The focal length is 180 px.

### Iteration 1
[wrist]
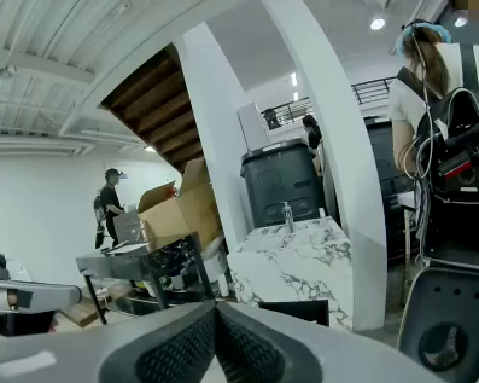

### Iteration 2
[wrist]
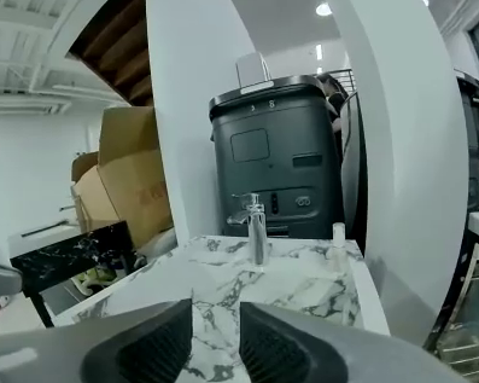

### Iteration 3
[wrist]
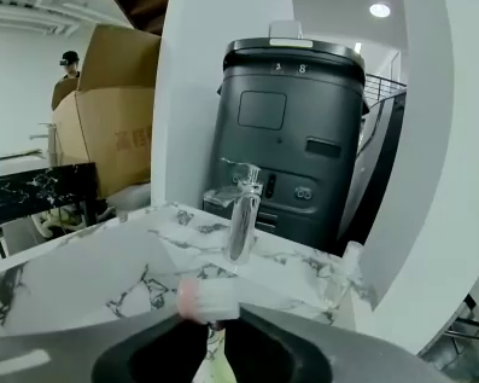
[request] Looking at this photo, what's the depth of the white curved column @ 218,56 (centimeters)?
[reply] 84
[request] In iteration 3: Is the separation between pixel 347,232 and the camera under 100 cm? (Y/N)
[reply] Y
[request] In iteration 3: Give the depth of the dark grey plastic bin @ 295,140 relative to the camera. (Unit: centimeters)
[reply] 58
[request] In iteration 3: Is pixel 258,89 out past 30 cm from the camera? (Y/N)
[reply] Y
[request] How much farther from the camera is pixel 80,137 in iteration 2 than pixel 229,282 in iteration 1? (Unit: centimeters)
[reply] 111
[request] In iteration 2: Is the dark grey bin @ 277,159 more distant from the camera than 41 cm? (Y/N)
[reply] Y
